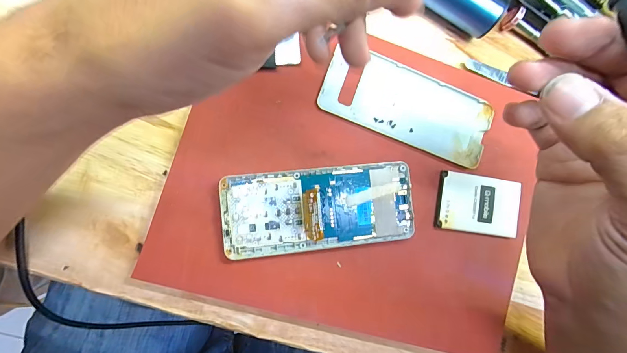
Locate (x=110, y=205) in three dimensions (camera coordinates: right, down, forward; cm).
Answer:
(-12.4, 1.8, 18.5)

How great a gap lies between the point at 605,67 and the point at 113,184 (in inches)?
10.30

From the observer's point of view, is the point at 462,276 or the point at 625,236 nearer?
the point at 625,236

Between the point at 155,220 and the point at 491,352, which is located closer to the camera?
the point at 155,220

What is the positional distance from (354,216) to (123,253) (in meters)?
0.144

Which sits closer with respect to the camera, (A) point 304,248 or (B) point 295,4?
(B) point 295,4

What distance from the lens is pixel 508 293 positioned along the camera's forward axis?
0.217 m

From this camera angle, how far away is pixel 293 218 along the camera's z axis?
0.190 meters

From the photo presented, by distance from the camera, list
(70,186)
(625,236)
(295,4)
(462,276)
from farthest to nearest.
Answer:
(462,276)
(70,186)
(625,236)
(295,4)

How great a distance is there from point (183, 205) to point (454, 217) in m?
0.177

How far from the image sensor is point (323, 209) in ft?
0.631

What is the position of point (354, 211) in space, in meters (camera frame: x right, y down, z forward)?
(0.027, 0.022, 0.195)

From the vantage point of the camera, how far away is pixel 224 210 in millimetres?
185

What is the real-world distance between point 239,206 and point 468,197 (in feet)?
0.507

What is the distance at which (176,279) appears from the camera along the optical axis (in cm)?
18.4

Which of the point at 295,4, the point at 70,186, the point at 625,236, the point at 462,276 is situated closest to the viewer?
the point at 295,4

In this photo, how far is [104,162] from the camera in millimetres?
186

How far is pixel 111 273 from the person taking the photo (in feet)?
0.605

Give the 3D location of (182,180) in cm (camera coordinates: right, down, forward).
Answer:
(-8.0, 0.3, 18.5)

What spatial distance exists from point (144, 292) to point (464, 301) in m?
0.212

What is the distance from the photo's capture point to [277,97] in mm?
197

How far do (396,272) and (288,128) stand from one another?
121mm

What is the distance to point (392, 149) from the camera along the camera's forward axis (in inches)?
8.13
